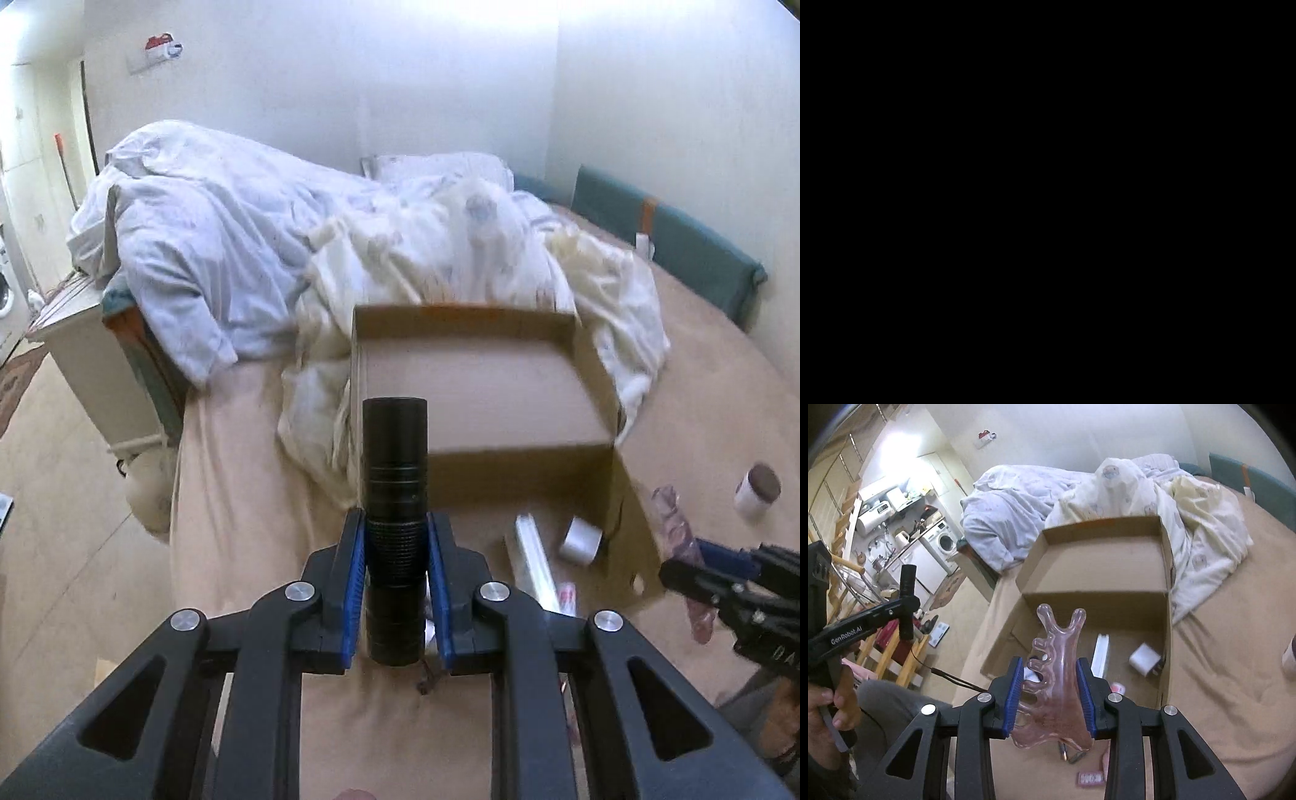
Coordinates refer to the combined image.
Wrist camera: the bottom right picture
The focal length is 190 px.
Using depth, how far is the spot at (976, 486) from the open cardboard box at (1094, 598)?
~1.233 m
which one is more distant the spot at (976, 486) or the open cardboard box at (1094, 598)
The spot at (976, 486)
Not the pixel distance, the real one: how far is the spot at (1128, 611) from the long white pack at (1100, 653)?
~0.089 m
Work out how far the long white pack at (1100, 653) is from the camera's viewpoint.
~0.292 m
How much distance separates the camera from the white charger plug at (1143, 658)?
~0.271 m
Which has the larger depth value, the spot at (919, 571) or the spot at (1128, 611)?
The spot at (919, 571)
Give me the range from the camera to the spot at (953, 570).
~2.662 m
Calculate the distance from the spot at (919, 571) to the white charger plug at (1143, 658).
~2.800 m
